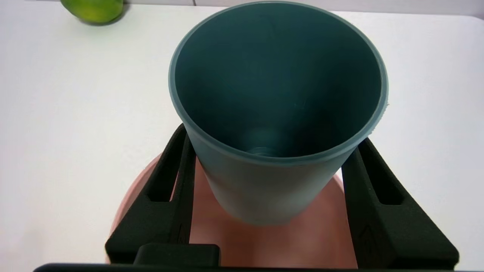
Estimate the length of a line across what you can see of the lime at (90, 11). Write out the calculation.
Real span ≈ 7.1 cm
Edges: (69, 11), (121, 11)
Apparent span = 121 - 69 = 52 px
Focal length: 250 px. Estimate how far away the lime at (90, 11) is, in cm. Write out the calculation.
Depth = focal length * real span / apparent span = 250 * 7.1 / 52 = 34.1 cm
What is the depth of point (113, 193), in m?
0.248
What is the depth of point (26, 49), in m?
0.364
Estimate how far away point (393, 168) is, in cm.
24.2
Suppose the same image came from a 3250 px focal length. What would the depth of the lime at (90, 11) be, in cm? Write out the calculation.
Depth = focal length * real span / apparent span = 3250 * 7.1 / 52 = 443.8 cm
